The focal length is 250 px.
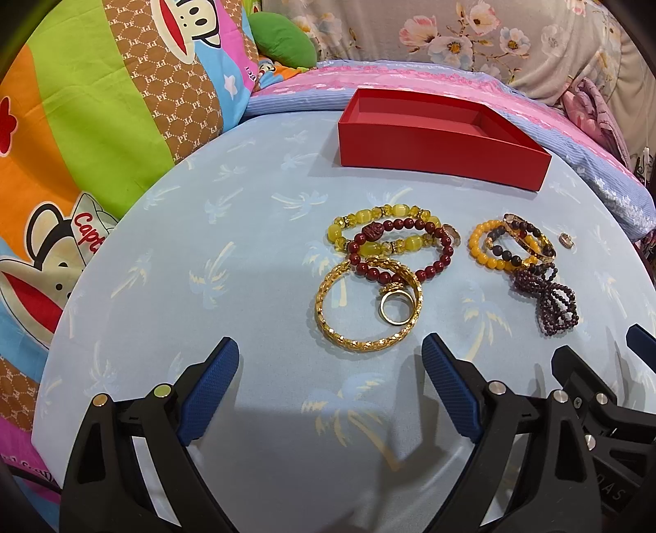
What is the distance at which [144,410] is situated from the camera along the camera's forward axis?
54 mm

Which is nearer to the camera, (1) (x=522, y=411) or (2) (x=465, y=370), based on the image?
(1) (x=522, y=411)

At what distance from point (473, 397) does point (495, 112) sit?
1.428ft

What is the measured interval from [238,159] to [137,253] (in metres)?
0.18

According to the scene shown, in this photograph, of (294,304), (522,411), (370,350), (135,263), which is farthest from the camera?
(135,263)

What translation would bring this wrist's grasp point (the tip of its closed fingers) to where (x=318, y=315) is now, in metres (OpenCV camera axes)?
(-0.005, -0.007, 0.007)

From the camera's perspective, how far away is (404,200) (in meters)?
0.21

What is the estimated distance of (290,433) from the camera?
3.88 inches

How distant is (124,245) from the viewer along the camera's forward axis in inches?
7.72

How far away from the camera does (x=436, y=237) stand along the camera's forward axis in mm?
173

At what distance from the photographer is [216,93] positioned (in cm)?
33.1

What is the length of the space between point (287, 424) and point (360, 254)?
11.4cm

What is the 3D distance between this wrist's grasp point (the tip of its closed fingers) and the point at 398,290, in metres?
0.05

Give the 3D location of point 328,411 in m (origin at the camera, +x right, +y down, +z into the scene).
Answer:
(0.000, 0.069, 0.105)

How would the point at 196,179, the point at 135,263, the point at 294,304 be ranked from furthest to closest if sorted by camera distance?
the point at 196,179 → the point at 135,263 → the point at 294,304

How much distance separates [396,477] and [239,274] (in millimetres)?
154

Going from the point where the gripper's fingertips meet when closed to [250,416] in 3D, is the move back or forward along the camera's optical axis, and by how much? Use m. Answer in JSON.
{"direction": "back", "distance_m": 0.026}

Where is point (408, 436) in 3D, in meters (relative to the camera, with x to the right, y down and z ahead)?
(0.037, 0.078, 0.093)

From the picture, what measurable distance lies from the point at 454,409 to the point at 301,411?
0.230ft

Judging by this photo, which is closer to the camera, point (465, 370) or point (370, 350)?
point (465, 370)

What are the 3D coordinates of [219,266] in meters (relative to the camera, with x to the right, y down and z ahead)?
(-0.079, 0.000, 0.172)

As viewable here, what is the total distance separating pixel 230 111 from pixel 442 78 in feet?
2.63

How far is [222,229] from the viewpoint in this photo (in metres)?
0.20

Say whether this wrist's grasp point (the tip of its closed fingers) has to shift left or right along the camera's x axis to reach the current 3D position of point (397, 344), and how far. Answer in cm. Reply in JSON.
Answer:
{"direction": "right", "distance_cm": 3.7}

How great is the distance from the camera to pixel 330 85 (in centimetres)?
46.4

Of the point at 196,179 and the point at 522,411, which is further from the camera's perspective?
the point at 196,179

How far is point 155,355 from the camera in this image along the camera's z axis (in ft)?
0.41
